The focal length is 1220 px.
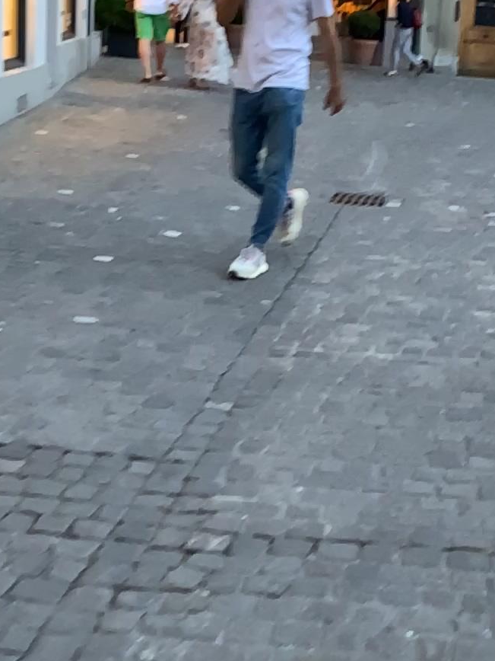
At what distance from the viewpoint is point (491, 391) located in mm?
4104

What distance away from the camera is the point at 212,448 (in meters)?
3.59

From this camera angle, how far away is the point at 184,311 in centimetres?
495

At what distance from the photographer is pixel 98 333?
15.1 feet

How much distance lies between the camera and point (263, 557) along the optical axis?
9.57 ft

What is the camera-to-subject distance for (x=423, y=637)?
2552mm

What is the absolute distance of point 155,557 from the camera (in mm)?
2917
